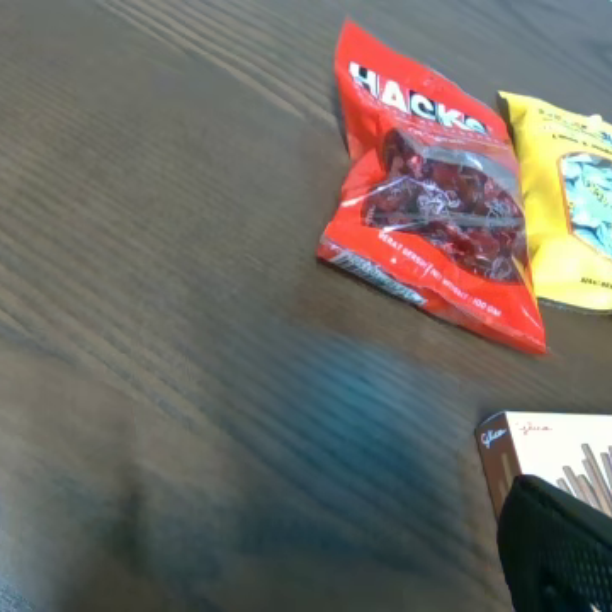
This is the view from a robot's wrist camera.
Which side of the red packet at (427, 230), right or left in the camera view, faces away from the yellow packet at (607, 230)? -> left
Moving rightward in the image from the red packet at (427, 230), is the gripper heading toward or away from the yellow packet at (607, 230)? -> toward
